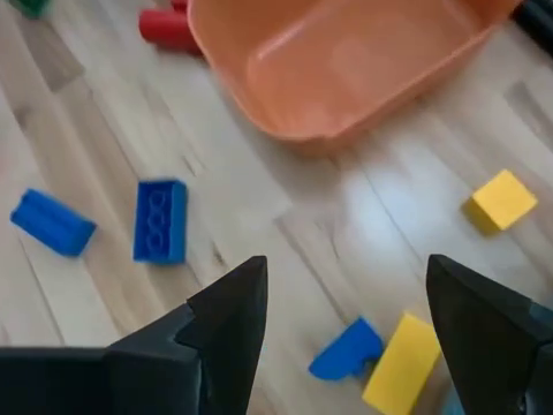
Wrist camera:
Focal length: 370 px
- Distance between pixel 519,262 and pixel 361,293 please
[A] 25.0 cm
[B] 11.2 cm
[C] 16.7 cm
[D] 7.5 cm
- [B] 11.2 cm
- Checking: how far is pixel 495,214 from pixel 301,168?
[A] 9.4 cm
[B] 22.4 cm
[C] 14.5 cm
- [C] 14.5 cm
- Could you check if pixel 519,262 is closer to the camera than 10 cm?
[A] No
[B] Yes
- [A] No
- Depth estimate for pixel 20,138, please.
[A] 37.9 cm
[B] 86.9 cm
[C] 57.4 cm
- [A] 37.9 cm
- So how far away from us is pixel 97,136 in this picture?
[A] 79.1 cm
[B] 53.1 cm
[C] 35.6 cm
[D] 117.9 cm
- [C] 35.6 cm
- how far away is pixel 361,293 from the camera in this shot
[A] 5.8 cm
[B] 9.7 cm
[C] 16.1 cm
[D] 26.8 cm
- [D] 26.8 cm
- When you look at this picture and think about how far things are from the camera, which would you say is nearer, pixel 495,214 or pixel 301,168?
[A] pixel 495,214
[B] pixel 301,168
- [A] pixel 495,214
